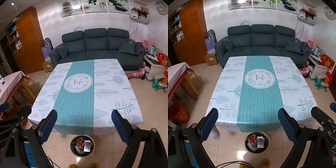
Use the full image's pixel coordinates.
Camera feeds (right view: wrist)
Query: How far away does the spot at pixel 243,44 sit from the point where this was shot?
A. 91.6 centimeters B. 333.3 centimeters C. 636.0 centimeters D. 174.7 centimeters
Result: D. 174.7 centimeters
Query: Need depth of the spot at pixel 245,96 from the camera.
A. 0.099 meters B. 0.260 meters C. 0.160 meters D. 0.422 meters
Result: D. 0.422 meters
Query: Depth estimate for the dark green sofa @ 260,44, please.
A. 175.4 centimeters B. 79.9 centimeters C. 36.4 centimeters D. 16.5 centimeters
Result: A. 175.4 centimeters
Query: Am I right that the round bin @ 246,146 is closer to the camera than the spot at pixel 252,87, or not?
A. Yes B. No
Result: B. No
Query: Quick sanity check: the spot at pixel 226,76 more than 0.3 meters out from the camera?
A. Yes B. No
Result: A. Yes
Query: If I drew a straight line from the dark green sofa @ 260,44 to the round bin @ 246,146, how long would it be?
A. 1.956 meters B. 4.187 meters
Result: A. 1.956 meters
